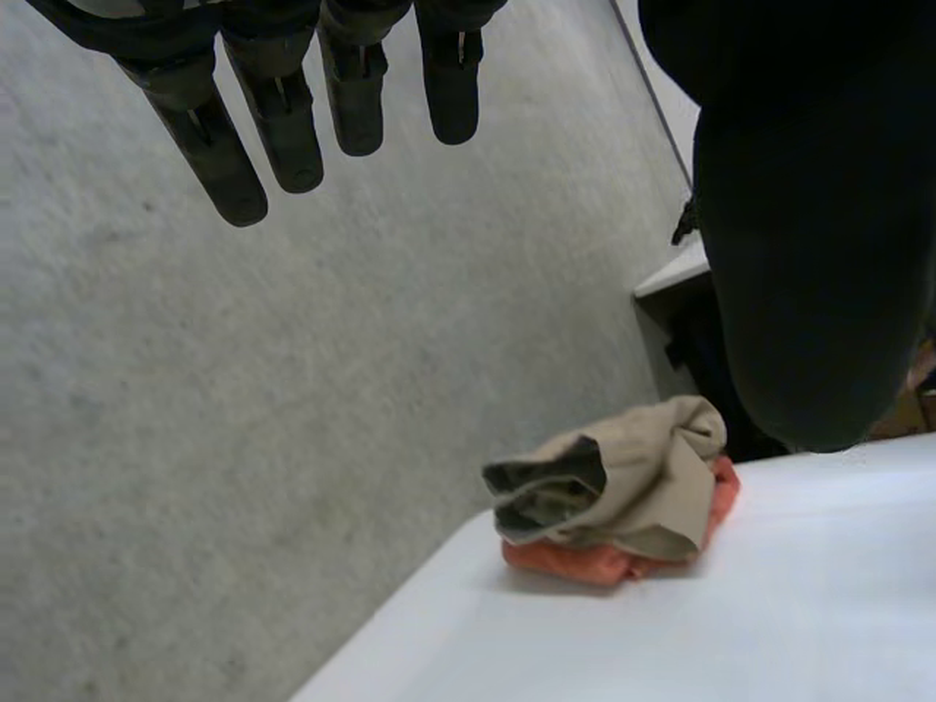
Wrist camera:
**Say someone nudges the beige cloth at (x=625, y=481) straight toward the middle of the picture. Would it slide left or right?**
left

**To blur out the beige cloth at (x=625, y=481) for privacy, which half of the image should I blur, right or left?**
right

